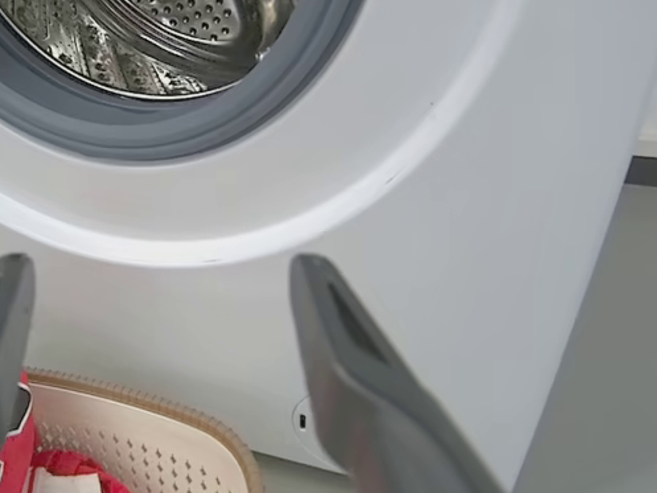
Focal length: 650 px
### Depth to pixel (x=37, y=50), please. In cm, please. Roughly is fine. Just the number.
49

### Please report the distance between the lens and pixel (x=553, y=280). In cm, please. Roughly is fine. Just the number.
43

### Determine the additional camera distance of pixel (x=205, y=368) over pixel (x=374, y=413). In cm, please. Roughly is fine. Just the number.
45

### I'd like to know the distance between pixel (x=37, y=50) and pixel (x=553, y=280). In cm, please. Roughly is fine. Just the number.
40

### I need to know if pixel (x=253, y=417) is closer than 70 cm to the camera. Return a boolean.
True

